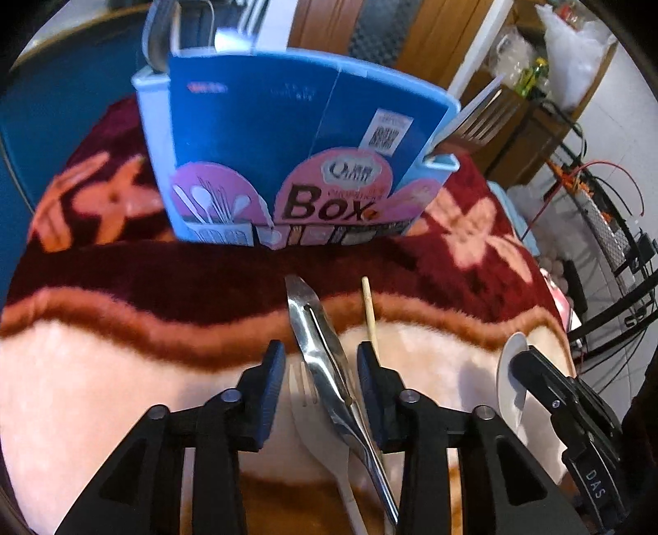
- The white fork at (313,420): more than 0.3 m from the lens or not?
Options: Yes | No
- No
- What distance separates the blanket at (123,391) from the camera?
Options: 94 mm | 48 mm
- 94 mm
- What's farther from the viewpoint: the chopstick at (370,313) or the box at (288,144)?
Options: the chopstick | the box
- the chopstick
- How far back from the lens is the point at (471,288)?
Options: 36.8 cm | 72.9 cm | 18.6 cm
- 18.6 cm
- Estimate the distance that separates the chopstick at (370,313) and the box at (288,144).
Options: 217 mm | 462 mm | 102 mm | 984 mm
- 102 mm
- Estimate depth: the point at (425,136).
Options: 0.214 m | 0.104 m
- 0.104 m
